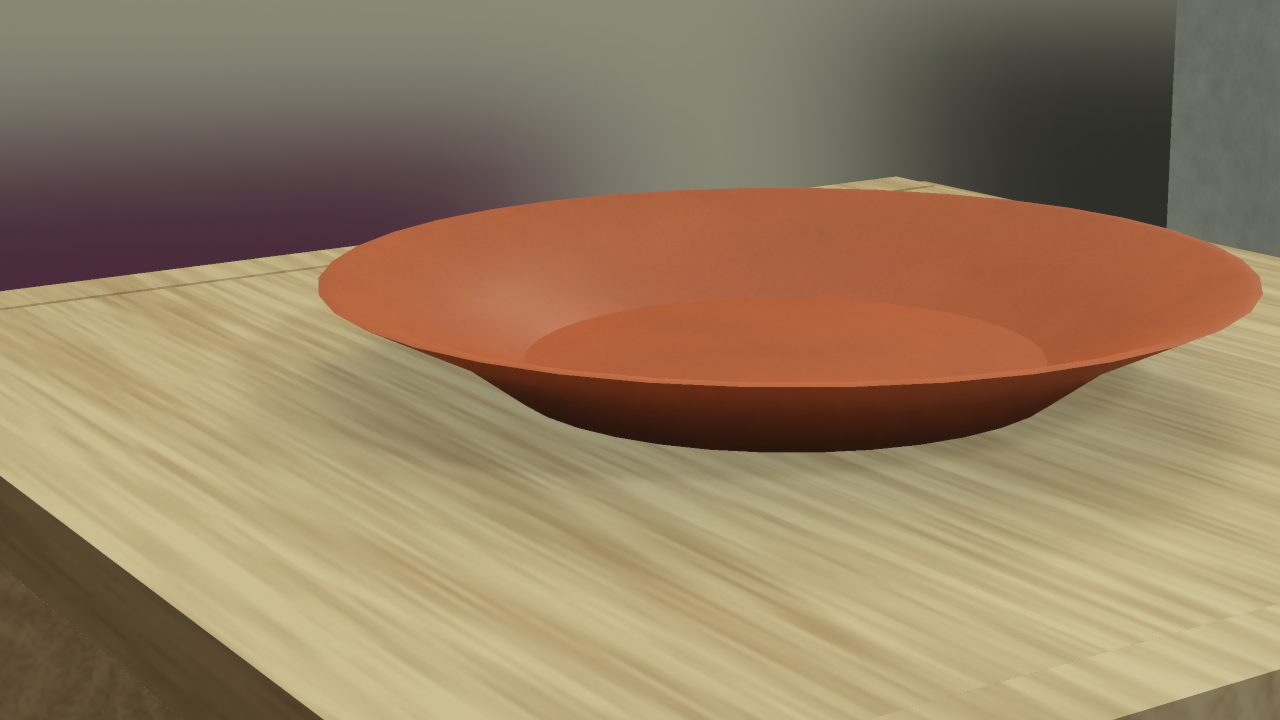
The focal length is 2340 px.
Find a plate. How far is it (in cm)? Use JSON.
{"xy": [789, 310], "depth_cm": 49.7}
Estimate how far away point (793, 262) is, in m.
0.519
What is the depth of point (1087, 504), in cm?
37.8
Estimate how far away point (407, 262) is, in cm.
48.1
